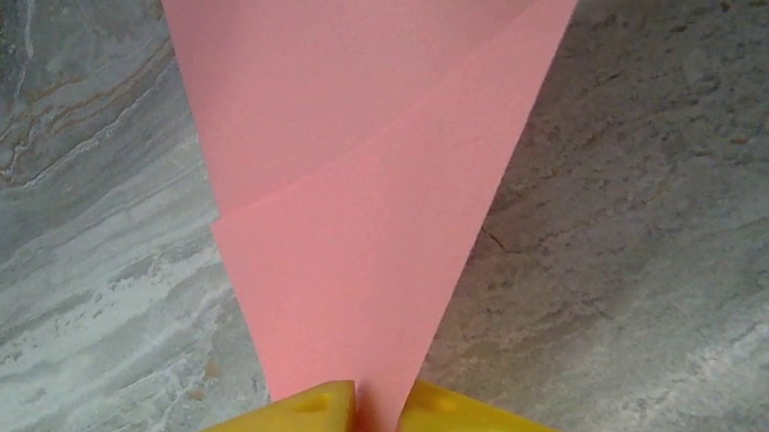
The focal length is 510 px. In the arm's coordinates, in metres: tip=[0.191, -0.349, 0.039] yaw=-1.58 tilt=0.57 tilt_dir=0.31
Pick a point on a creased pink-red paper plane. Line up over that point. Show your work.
Creased pink-red paper plane: at (364, 59)
Spot straight below the gripper: (370, 407)
Gap right in the image ~ -0.006 m
Gap up in the image ~ 0.075 m
Image right, in the arm's axes = (cos(yaw), sin(yaw)) = (cos(-1.58), sin(-1.58)) = (-0.009, -1.000)
Image up, in the arm's axes = (-sin(yaw), cos(yaw)) = (1.000, -0.009)
Move = gap right * image right + gap up * image up = -0.006 * (-0.009, -1.000) + 0.075 * (1.000, -0.009) = (0.075, 0.005) m
New position = tip + move = (0.191, -0.349) + (0.075, 0.005) = (0.266, -0.344) m
Length of the move = sqrt(0.075**2 + 0.005**2) = 0.075 m
Lined up to begin with (within 0.02 m)? 0.075 >= 0.02, so no
